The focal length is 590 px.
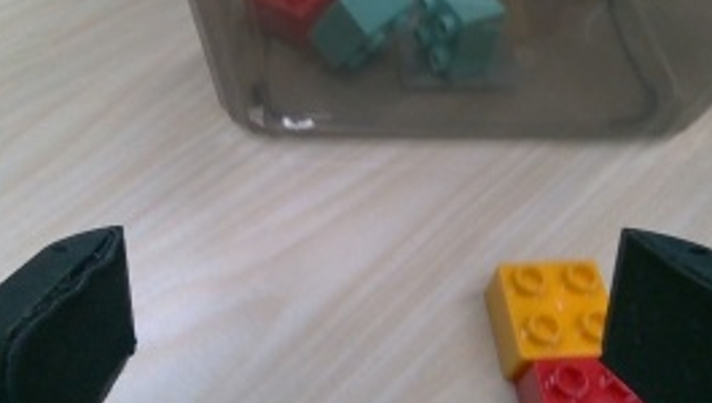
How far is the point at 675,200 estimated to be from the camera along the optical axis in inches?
9.14

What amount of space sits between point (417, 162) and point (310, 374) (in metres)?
0.10

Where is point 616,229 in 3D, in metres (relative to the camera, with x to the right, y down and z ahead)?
(0.096, 0.011, 0.222)

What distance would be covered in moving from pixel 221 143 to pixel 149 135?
3.1 cm

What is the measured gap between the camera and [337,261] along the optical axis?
20.7cm

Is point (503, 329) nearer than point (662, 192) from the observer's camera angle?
Yes

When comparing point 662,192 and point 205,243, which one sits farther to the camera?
point 662,192

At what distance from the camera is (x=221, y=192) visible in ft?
0.73

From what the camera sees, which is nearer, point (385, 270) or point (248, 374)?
point (248, 374)

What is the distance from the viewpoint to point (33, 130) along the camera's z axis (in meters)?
0.24

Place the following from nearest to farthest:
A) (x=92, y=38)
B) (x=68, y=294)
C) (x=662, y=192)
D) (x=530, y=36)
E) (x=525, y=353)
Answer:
(x=68, y=294) → (x=525, y=353) → (x=530, y=36) → (x=662, y=192) → (x=92, y=38)

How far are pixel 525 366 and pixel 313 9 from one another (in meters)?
0.12

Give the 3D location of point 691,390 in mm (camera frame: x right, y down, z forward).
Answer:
(45, 25, 79)

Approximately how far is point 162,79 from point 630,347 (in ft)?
0.74

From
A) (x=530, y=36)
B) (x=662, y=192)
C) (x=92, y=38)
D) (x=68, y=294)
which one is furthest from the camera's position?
(x=92, y=38)

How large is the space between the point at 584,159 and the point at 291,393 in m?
0.15

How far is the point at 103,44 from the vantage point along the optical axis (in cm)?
27.1

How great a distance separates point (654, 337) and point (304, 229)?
0.14 metres

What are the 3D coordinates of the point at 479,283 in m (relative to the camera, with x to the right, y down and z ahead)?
(0.043, 0.029, 0.206)

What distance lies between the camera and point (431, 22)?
18.8cm

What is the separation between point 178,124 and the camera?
9.54 inches

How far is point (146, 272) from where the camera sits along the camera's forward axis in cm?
20.0

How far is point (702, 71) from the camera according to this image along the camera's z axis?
215mm
